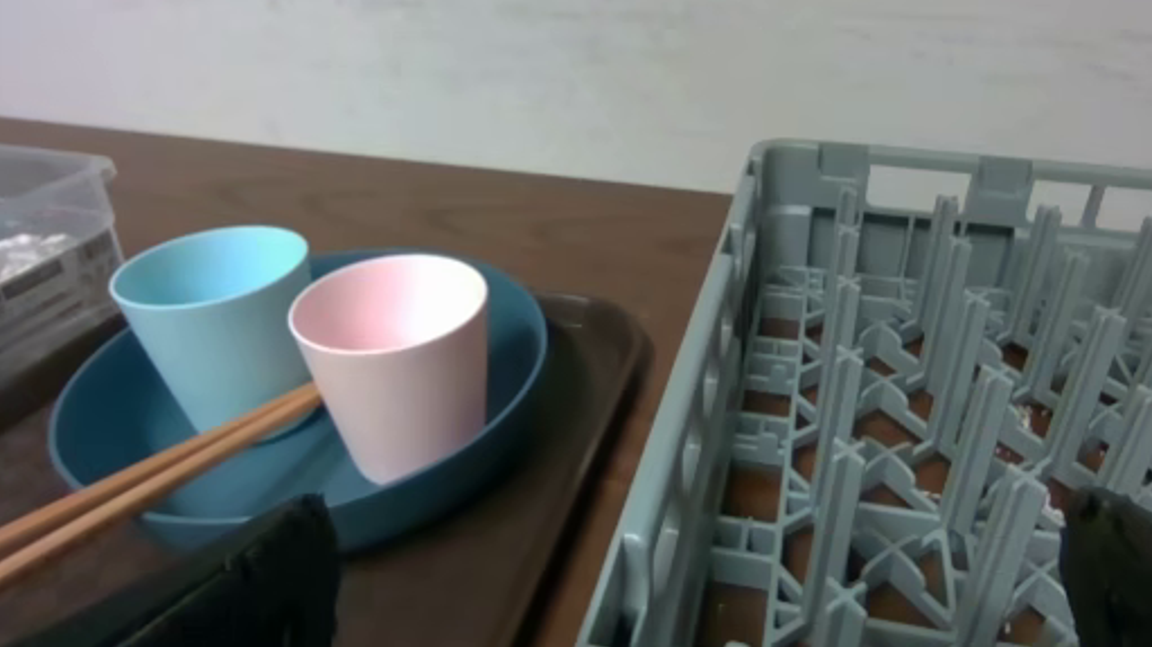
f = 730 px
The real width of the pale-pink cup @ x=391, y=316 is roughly 69 mm.
